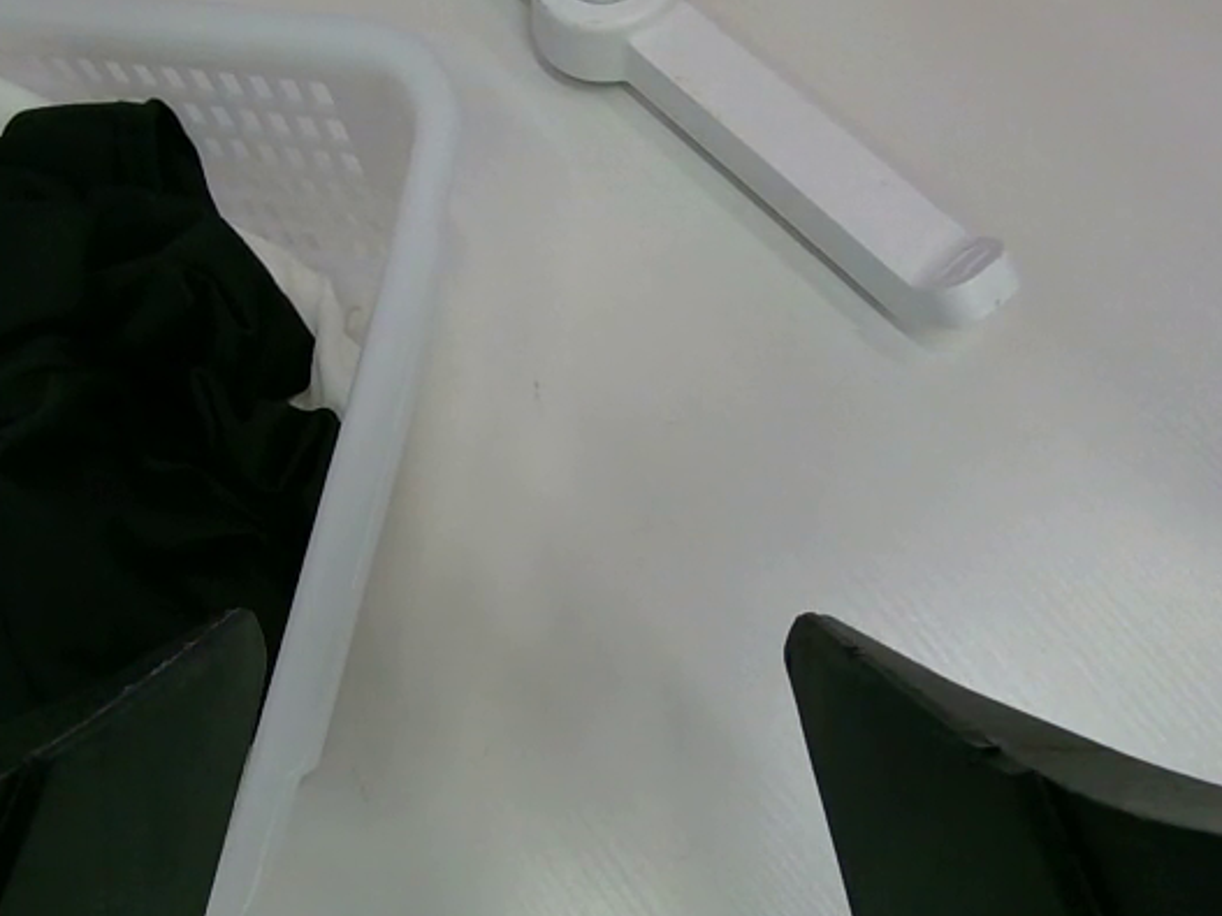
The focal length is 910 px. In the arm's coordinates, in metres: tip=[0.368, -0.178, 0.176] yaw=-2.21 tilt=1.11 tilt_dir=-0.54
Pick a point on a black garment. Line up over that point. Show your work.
Black garment: at (28, 420)
Where the gripper would land: (630, 690)
Gap right in the image ≈ -0.131 m
Gap up in the image ≈ 0.057 m
Image right, in the arm's axes = (cos(yaw), sin(yaw)) = (cos(-2.21), sin(-2.21)) = (-0.597, -0.803)
Image up, in the arm's axes = (-sin(yaw), cos(yaw)) = (0.803, -0.597)
Move = gap right × image right + gap up × image up = -0.131 × (-0.597, -0.803) + 0.057 × (0.803, -0.597) = (0.124, 0.071) m
Goal = tip + move = (0.368, -0.178) + (0.124, 0.071) = (0.492, -0.107) m
Length of the move = √(0.124² + 0.071²) = 0.143 m
Lined up before moving (within 0.02 m)? 0.143 ≥ 0.02, so no
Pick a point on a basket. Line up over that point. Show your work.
Basket: at (393, 304)
Where the gripper would land: (630, 690)
Gap right in the image ≈ -0.049 m
Gap up in the image ≈ 0.093 m
Image right, in the arm's axes = (cos(yaw), sin(yaw)) = (cos(-2.21), sin(-2.21)) = (-0.597, -0.803)
Image up, in the arm's axes = (-sin(yaw), cos(yaw)) = (0.803, -0.597)
Move = gap right × image right + gap up × image up = -0.049 × (-0.597, -0.803) + 0.093 × (0.803, -0.597) = (0.104, -0.016) m
Goal = tip + move = (0.368, -0.178) + (0.104, -0.016) = (0.472, -0.194) m
Length of the move = √(0.104² + (-0.016)²) = 0.105 m
Lined up before moving (within 0.02 m)? 0.105 ≥ 0.02, so no
